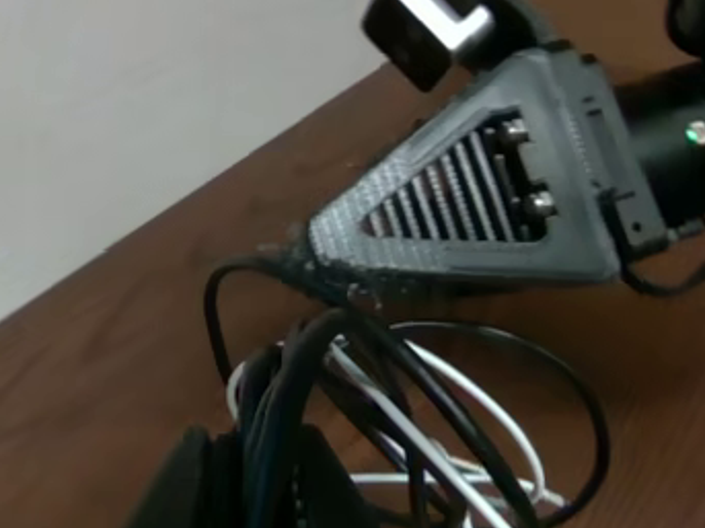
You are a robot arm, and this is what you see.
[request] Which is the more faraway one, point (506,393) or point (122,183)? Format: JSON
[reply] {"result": "point (122,183)"}
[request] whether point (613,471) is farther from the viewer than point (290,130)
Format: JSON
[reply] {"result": false}
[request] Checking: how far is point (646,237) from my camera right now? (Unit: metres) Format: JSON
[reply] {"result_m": 0.201}
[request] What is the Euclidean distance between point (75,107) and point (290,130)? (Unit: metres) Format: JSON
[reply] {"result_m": 0.296}
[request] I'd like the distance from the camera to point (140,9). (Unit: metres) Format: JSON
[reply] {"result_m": 0.575}
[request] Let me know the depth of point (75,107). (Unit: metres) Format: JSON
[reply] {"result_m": 0.556}
